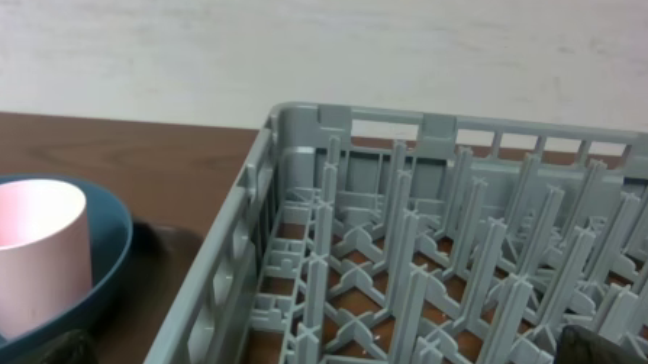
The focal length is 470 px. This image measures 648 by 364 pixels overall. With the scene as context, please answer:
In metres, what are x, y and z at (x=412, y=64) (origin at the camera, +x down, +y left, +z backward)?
(-0.139, -0.105, -0.566)

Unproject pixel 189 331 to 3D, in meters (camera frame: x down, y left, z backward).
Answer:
(0.062, 0.056, -0.192)

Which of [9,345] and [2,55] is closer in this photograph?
[9,345]

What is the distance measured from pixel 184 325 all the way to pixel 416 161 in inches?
10.97

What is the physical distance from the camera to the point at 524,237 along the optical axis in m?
0.41

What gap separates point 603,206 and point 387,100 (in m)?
0.28

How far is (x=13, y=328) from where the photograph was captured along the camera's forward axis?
27.0cm

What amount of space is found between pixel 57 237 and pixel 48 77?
43.3 centimetres

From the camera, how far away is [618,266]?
385 mm

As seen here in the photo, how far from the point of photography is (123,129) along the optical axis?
58.9 cm

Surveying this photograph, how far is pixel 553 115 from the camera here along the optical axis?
0.59 metres

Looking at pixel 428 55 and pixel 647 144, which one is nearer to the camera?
pixel 647 144

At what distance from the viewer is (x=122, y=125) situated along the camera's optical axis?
60.2 cm

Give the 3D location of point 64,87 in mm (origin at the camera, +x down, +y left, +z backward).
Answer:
(-121, 333, -599)

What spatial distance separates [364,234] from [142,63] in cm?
37.1

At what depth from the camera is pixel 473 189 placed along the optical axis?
14.29 inches

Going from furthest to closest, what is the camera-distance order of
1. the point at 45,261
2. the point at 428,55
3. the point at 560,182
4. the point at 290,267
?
1. the point at 428,55
2. the point at 560,182
3. the point at 290,267
4. the point at 45,261

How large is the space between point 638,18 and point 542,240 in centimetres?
33.5

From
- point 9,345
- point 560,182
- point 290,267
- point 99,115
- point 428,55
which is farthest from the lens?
point 99,115

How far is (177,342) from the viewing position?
0.588 feet

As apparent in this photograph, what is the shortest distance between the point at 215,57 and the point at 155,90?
0.09m

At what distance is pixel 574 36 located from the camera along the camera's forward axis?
0.54m

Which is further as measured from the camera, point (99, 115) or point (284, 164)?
point (99, 115)
